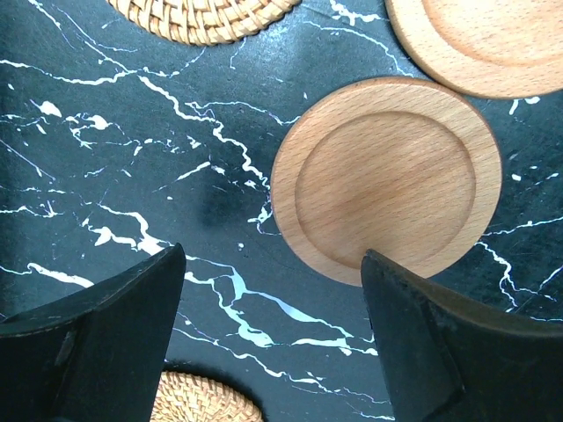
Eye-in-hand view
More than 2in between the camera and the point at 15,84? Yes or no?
yes

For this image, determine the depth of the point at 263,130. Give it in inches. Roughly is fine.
5in

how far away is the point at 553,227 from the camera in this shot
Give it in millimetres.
142mm

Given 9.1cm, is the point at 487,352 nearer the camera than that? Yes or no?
yes

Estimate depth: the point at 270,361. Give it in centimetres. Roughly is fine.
20cm

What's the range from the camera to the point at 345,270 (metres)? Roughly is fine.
0.15m

